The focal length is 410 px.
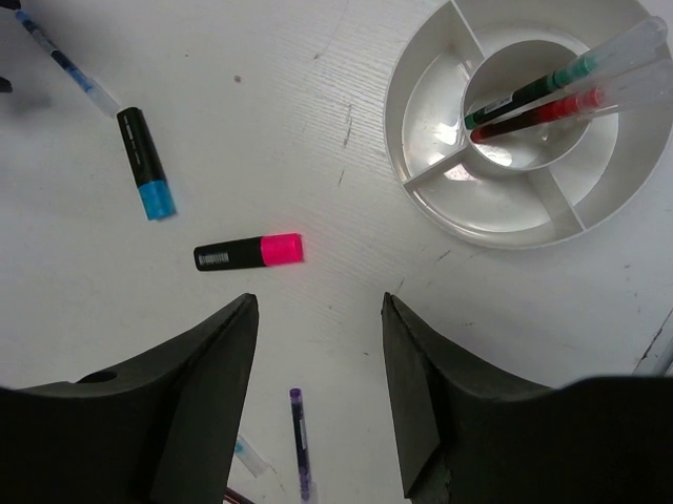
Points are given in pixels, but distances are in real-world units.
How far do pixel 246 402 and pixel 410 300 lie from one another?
7.70 inches

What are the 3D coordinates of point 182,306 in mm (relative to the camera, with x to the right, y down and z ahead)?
(-155, 48, 411)

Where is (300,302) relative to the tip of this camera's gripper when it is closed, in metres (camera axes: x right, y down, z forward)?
(-0.027, 0.024, 0.227)

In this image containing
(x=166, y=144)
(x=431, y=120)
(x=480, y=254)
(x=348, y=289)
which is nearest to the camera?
(x=431, y=120)

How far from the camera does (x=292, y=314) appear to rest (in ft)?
1.248

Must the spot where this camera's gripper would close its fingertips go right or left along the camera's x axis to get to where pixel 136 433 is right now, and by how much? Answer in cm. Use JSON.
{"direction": "left", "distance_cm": 2.3}

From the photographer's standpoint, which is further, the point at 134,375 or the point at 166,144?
the point at 166,144

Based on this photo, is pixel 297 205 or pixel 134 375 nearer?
pixel 134 375

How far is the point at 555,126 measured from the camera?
260 millimetres

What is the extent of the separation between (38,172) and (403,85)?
15.78 inches

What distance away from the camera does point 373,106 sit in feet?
1.093

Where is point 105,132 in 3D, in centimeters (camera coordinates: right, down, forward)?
(-22.9, -12.4, 40.4)

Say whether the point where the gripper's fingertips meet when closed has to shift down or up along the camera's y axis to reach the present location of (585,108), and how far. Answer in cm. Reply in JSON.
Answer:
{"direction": "up", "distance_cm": 8.4}

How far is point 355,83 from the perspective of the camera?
1.096 feet

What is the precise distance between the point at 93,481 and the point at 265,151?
33.4 cm

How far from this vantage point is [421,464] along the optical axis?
0.084m

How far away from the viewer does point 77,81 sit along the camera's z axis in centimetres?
40.2

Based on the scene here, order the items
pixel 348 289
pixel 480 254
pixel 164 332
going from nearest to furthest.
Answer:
pixel 480 254, pixel 348 289, pixel 164 332

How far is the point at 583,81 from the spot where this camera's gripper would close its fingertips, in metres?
0.152

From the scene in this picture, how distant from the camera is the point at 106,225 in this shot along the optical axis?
421 mm

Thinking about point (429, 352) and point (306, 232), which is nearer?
point (429, 352)

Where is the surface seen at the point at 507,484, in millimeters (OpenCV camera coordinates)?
(22, 29, 51)

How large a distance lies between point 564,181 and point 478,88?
0.341 ft

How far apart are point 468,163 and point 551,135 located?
55 mm

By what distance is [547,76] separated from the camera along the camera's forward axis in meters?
0.198

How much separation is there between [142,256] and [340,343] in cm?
21.9

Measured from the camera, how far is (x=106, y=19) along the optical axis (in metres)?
0.385
